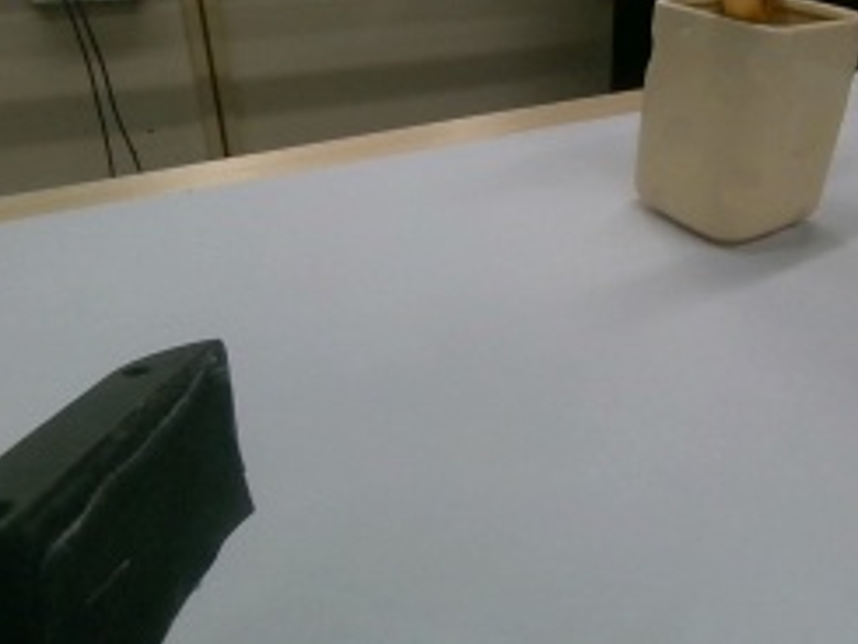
What's the distance to the cream square cup at <744, 82> from the camera position? (Unit: inches) Leave out the unit.
Answer:
13.4
Give your best guess for how wide the cream square cup at <744, 82> is. (Unit: inches) Leave out the unit.
Answer:
3.8
